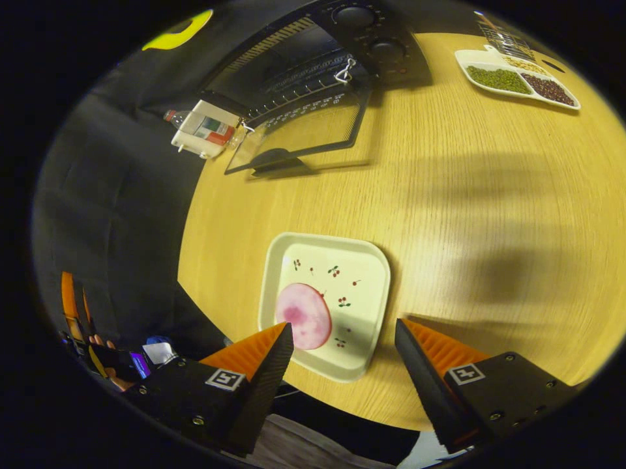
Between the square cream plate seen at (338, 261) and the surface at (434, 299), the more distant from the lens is the square cream plate seen at (338, 261).
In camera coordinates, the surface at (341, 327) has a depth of 0.180 meters.
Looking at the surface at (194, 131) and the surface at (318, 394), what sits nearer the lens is the surface at (318, 394).
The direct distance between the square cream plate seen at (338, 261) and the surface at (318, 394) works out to 0.187 meters.
